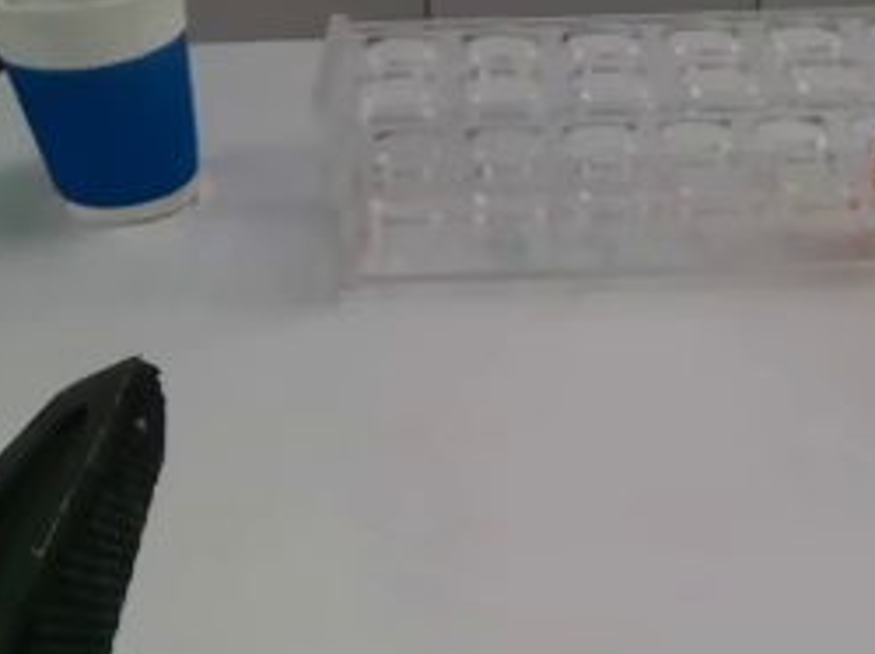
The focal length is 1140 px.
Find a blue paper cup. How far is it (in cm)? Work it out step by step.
Location: (82, 8)
Endpoints: (15, 88), (190, 75)
Size in pixels = √((190 - 15)² + (88 - 75)²) = 175 px
Real size ≈ 6.4 cm
Distance = focal length · real size / size in pixels = 1140 · 6.4 / 175 = 41.7 cm
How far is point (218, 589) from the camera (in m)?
0.307
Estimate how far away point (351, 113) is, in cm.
38.5
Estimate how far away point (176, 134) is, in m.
0.447
